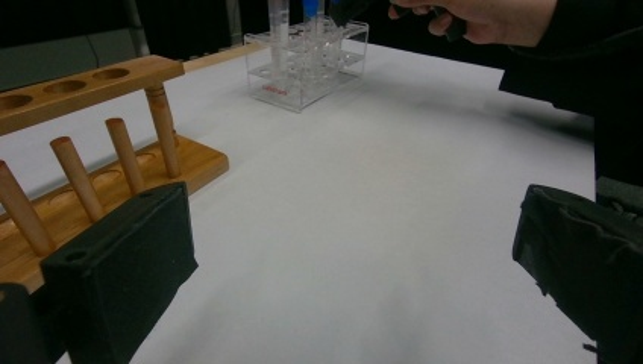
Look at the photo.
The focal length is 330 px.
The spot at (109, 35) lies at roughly 155 centimetres from the camera.
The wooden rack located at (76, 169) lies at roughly 18 centimetres from the camera.
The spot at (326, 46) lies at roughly 39 centimetres from the camera.
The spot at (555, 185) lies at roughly 28 centimetres from the camera.
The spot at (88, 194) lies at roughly 19 centimetres from the camera.
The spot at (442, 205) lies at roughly 26 centimetres from the camera.
